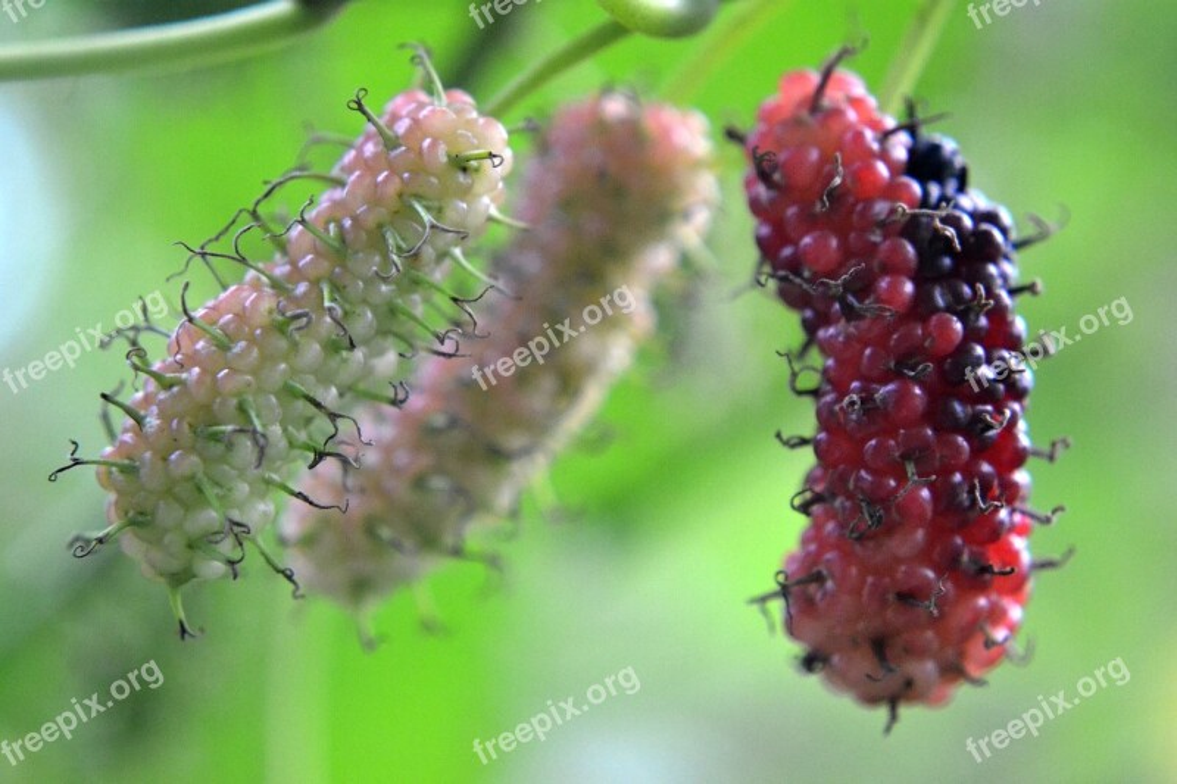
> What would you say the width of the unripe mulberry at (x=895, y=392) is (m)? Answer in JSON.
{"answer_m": 0.011}
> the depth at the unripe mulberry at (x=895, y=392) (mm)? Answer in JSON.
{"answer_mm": 99}
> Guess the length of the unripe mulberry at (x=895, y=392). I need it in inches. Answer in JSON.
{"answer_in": 1.2}
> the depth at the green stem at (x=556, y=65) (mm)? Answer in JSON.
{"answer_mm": 106}
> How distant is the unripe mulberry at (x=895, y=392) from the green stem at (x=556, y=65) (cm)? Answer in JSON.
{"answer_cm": 2.4}
